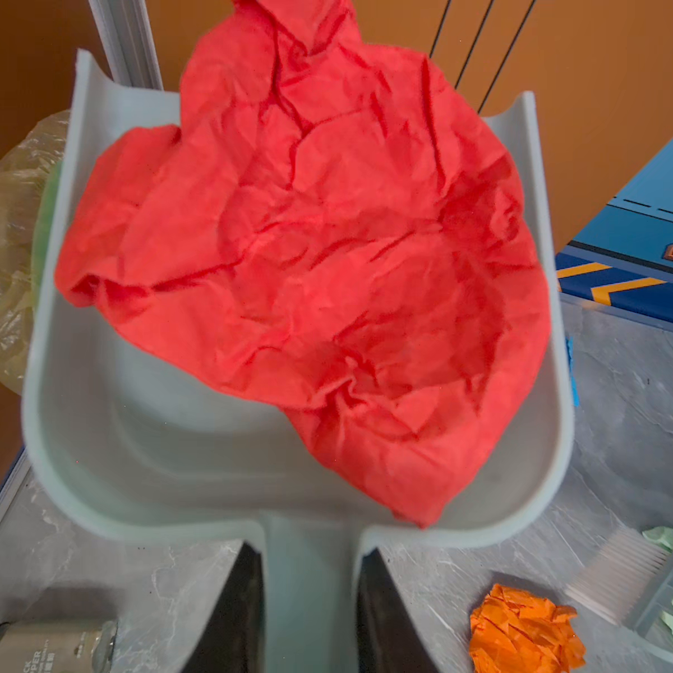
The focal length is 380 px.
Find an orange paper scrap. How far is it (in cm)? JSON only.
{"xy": [525, 639], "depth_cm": 37.3}
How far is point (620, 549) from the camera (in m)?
0.329
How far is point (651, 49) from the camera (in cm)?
35.3
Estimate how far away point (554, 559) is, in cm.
42.4
